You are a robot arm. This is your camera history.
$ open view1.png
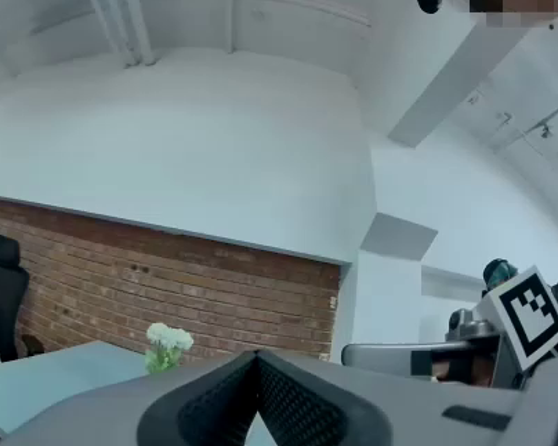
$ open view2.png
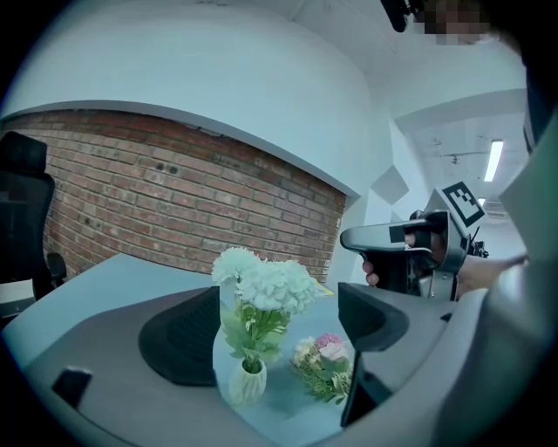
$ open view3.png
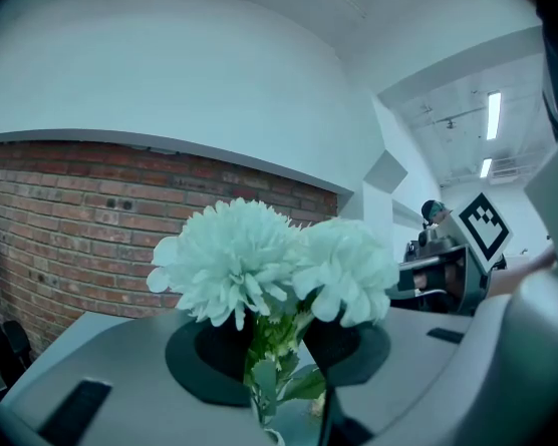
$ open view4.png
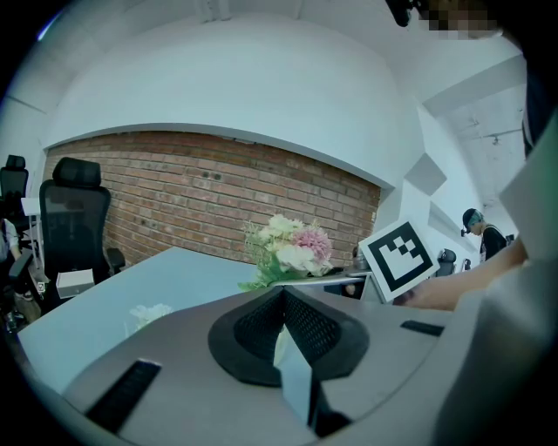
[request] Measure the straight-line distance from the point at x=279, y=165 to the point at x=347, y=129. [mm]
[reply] about 437 mm
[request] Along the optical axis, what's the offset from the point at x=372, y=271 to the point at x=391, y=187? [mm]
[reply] about 599 mm
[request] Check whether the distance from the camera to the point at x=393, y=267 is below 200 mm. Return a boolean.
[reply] true
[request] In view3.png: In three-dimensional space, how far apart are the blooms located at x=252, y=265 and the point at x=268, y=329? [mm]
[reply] about 46 mm
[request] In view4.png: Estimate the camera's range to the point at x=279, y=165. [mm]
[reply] about 709 mm
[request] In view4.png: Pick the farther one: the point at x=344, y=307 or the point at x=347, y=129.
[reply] the point at x=347, y=129
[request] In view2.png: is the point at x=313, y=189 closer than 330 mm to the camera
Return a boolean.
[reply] false
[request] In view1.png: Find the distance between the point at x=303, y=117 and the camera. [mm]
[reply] about 1358 mm
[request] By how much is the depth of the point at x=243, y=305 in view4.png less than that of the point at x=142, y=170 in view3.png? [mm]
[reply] 367 mm
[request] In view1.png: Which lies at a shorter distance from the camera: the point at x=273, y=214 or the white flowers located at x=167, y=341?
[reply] the white flowers located at x=167, y=341
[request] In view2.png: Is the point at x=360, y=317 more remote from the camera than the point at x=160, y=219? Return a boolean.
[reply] false
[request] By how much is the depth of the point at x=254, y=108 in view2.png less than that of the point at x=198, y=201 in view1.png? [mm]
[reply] 527 mm
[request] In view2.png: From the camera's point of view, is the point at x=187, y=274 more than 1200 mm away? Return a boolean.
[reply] false
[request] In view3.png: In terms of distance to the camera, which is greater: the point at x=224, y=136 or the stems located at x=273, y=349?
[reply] the point at x=224, y=136
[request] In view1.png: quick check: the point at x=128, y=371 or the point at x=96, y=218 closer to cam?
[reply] the point at x=128, y=371
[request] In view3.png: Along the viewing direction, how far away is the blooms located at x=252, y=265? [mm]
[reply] about 74 mm
